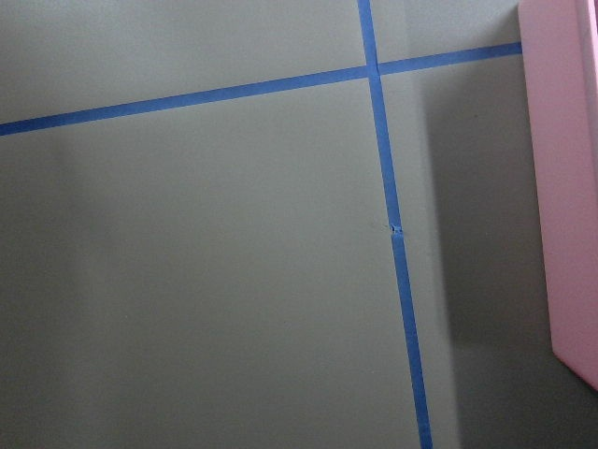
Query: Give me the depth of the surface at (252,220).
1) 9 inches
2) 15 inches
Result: 2)
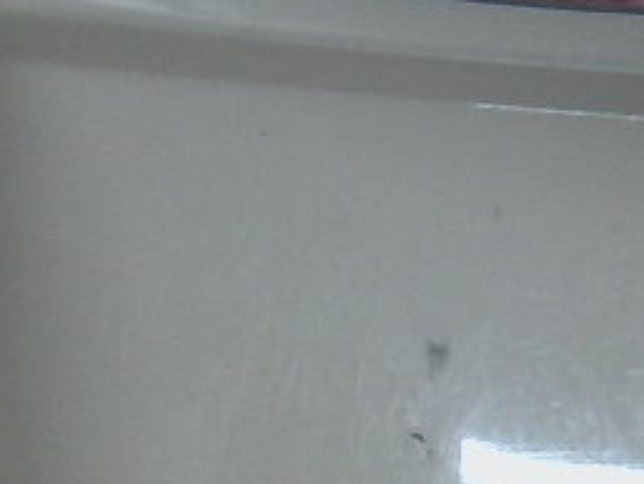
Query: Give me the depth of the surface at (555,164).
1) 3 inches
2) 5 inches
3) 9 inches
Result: 3)
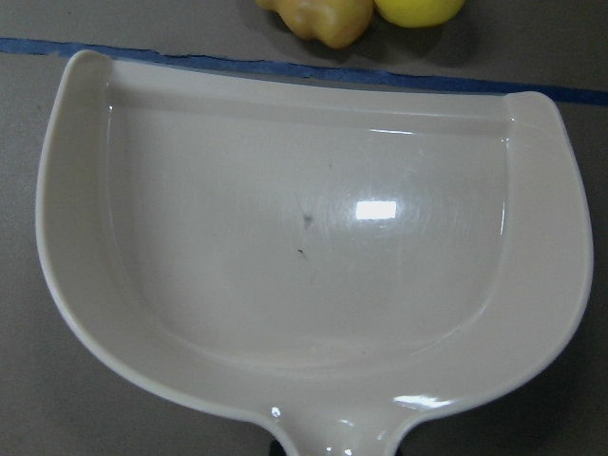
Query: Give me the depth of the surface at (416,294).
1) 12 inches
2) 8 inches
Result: 2)
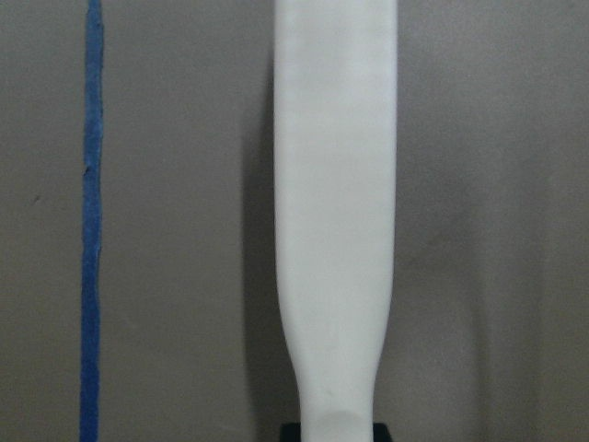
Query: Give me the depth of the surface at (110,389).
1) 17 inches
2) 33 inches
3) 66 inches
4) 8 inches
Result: 4)
